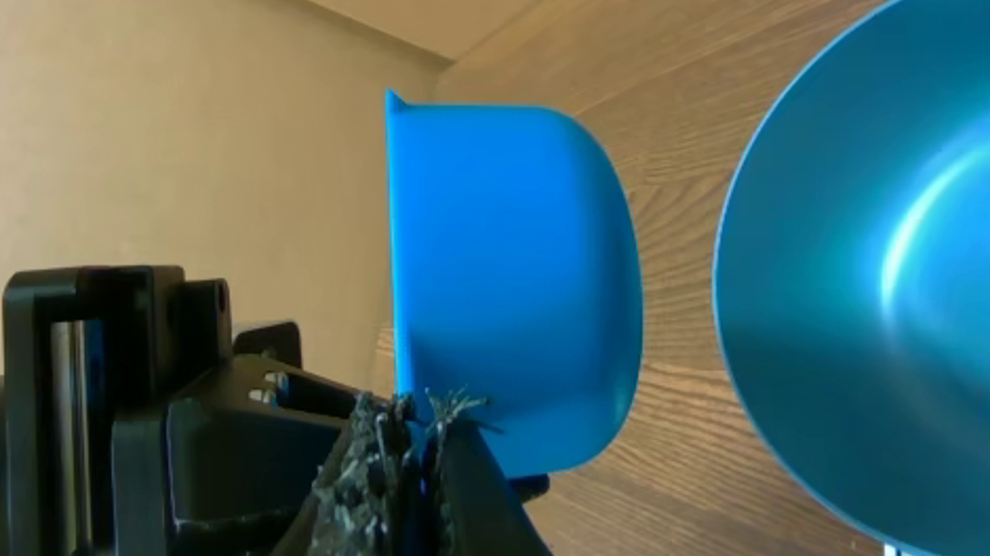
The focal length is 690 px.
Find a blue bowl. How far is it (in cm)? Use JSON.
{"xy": [911, 274], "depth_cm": 25.6}
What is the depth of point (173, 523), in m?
0.116
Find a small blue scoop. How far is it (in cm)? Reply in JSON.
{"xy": [517, 279], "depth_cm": 12.5}
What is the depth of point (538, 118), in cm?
14.1
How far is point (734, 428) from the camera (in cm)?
35.9
